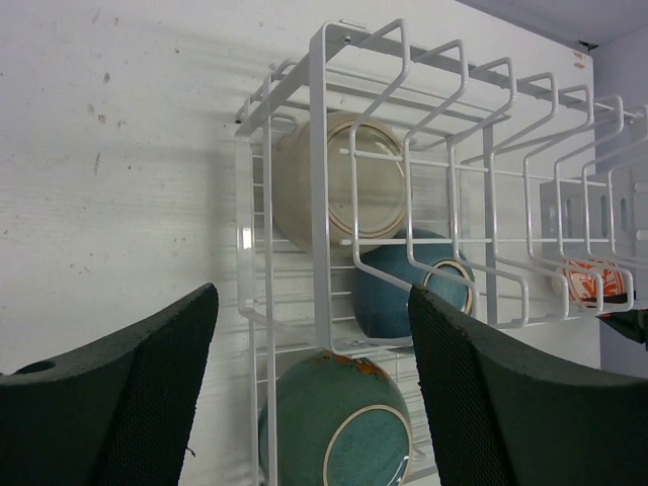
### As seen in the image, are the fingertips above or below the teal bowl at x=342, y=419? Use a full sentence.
The fingertips appear above the teal bowl at x=342, y=419 in the image.

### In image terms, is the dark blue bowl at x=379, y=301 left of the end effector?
No

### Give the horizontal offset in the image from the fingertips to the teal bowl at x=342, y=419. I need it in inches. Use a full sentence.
The left-right offset of the teal bowl at x=342, y=419 with respect to the end effector is 0.7 inches to the right.

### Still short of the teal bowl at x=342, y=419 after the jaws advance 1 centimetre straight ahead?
Yes

